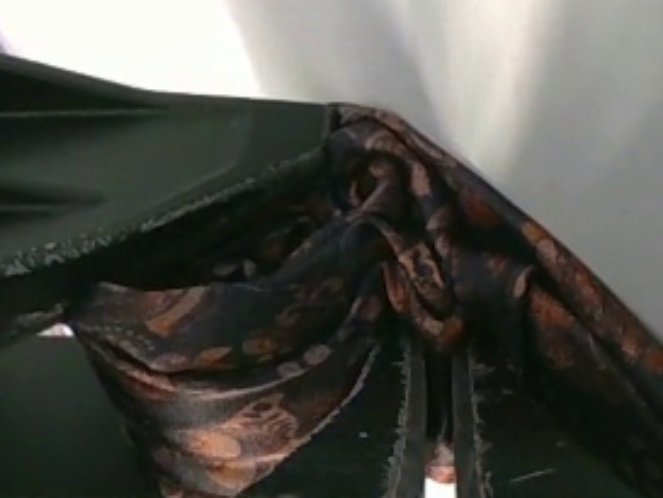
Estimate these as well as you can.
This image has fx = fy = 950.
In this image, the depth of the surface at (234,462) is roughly 146 mm.
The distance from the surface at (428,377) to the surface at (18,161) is 67 mm.
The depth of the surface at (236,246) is 134 mm.
